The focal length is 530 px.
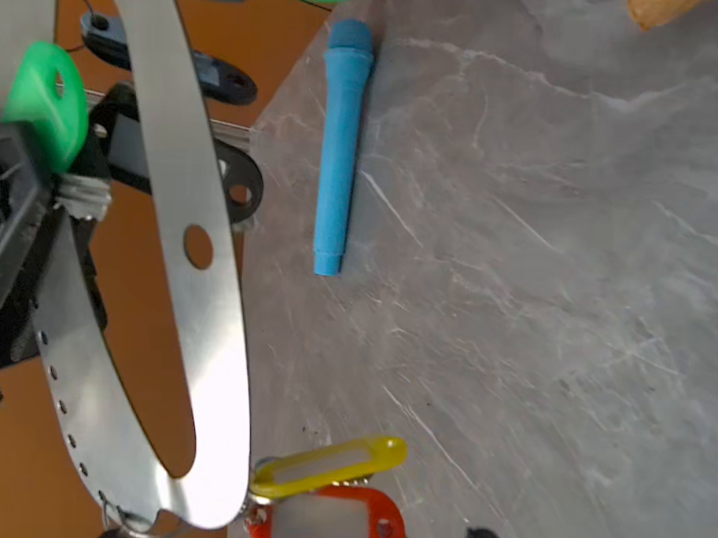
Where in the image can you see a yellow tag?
(329,462)

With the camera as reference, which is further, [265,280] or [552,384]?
[265,280]

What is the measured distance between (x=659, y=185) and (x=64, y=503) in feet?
2.566

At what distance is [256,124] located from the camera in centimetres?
87.8

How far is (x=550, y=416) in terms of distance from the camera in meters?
0.303

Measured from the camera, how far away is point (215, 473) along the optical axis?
11.0cm

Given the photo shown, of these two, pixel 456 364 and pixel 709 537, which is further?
pixel 456 364

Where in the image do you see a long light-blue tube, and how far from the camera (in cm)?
(342,148), 51.6 cm

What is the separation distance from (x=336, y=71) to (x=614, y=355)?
35.1cm

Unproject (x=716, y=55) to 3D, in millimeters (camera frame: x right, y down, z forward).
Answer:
(153, -88, 249)

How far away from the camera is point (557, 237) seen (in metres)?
0.311

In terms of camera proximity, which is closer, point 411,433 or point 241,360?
point 241,360

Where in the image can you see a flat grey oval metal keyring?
(215,328)

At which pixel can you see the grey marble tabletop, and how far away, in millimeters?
(620, 369), 272 millimeters

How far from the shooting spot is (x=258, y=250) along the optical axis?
31.07 inches

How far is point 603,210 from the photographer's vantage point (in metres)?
0.288

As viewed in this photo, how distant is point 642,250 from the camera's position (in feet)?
0.881

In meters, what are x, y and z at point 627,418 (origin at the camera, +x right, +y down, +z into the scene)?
(0.122, 0.064, 0.266)

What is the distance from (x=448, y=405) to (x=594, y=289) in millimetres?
132

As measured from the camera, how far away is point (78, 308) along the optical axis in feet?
0.412

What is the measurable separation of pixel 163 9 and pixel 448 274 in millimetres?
324

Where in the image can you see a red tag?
[325,532]
